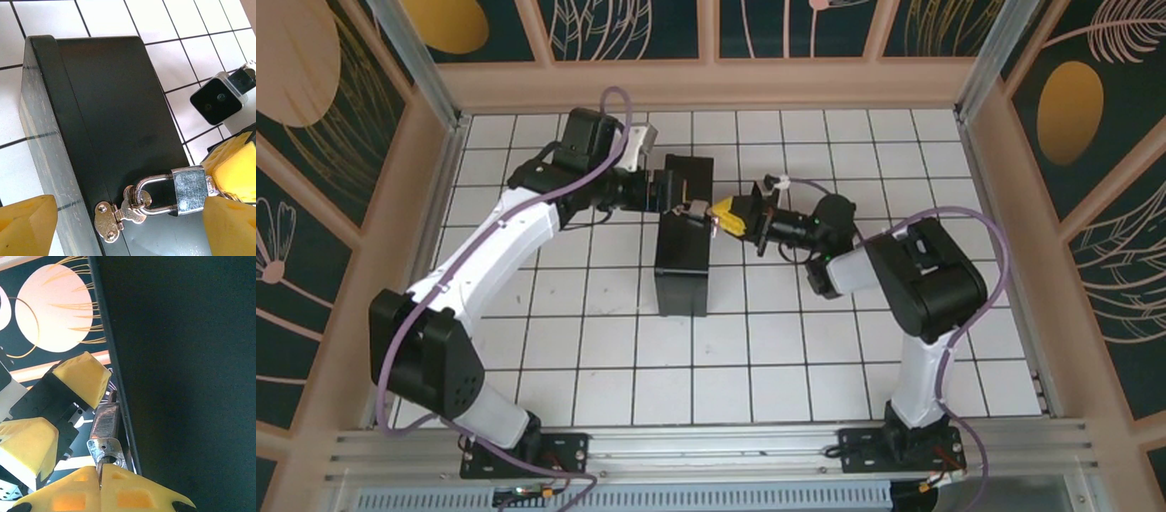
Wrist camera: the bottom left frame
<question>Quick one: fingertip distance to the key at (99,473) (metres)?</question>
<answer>0.012 m</answer>
